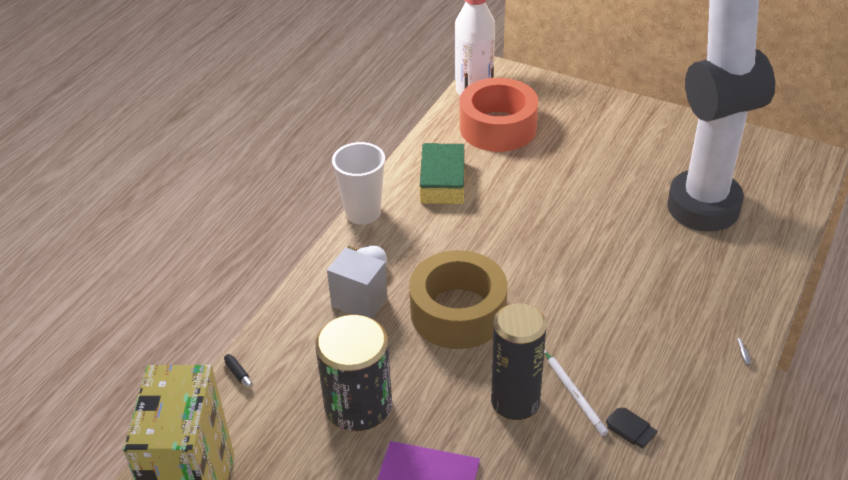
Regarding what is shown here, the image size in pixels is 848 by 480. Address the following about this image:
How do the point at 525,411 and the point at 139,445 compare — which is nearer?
the point at 139,445

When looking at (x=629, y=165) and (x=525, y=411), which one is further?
(x=629, y=165)

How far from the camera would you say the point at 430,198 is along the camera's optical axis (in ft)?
4.507

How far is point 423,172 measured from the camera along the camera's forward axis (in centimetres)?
137.7

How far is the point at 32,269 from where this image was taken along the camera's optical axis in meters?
2.178

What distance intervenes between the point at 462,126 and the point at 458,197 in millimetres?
146

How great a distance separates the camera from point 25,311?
2091 mm

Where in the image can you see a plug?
(631, 427)

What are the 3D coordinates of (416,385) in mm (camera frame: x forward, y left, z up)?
(1162, 8, -161)

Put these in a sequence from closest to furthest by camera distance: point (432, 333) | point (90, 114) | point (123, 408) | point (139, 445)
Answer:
point (139, 445)
point (432, 333)
point (123, 408)
point (90, 114)

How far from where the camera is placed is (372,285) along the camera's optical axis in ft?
3.955

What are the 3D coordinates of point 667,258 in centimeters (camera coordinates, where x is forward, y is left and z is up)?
(129.8, -30.1, -2.3)

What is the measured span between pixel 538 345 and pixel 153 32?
2.087 m

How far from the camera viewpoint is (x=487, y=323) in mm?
1184

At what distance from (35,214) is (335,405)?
1449 millimetres

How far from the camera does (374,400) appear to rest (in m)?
1.087

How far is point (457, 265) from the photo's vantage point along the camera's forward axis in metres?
1.239

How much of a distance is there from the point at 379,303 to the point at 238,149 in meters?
1.303
